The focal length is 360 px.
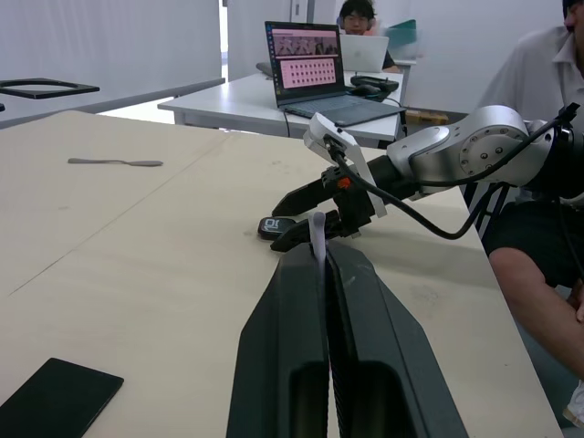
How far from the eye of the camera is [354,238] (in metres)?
0.384

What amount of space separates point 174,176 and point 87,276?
0.222 metres

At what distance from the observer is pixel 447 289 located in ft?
1.049

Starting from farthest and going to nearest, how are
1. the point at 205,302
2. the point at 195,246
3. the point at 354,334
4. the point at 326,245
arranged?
the point at 195,246, the point at 205,302, the point at 326,245, the point at 354,334

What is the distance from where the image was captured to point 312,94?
1184mm

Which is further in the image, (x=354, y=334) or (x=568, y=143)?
(x=568, y=143)

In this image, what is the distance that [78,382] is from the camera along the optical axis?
0.217 meters

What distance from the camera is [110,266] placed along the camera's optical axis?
319mm

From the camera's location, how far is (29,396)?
20.7 centimetres

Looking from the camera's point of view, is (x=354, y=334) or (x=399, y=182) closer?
(x=354, y=334)

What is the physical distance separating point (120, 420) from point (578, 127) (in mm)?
399

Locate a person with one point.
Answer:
(537, 228)

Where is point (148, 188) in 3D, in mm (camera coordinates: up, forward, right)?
(40, 458, -182)

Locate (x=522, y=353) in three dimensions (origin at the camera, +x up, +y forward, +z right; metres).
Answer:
(-0.099, 0.263, 0.173)

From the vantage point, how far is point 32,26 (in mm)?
910

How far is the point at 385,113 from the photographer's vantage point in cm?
108.5

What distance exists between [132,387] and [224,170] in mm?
358

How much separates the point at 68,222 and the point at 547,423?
17.37 inches
